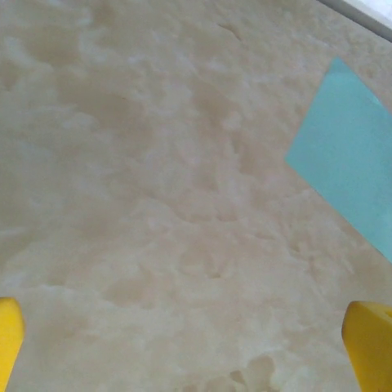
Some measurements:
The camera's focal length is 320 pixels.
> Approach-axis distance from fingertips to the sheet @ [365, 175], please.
That'd be 26.4 cm.
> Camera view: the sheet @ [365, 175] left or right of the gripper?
right
